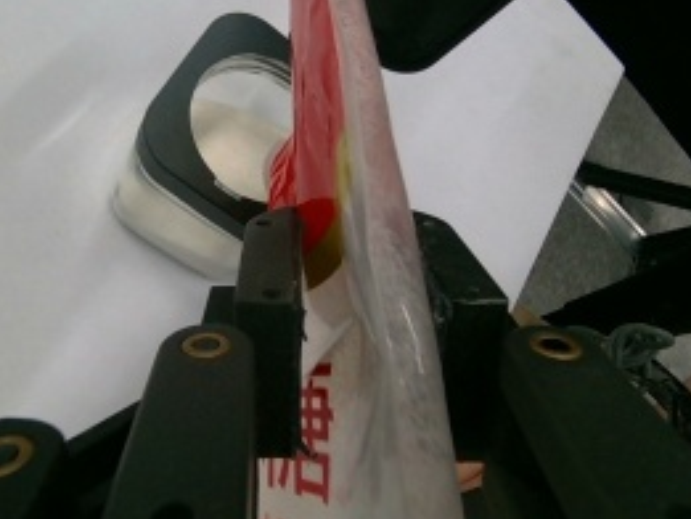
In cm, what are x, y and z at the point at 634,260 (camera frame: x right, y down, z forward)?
(66.0, 0.2, 139.7)

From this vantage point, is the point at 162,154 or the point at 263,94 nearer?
the point at 162,154

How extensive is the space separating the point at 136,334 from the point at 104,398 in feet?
0.096

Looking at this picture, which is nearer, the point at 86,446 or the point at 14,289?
the point at 86,446

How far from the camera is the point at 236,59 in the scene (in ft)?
0.667

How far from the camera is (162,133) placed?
0.596ft

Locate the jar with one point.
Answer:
(221, 141)

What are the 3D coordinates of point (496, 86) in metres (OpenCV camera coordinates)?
(0.096, -0.112, 0.380)

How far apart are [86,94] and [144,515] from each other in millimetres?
245

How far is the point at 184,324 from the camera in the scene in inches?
10.06

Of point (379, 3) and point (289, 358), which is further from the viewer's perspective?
point (379, 3)

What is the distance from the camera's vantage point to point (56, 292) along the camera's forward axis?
0.756ft

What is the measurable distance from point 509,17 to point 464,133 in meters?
0.102

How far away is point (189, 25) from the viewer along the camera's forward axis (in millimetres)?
282

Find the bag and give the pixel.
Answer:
[361, 131]

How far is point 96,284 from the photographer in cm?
23.9

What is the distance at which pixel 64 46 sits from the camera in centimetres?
24.9

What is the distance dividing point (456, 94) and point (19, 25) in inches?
9.66

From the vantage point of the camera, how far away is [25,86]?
0.237m
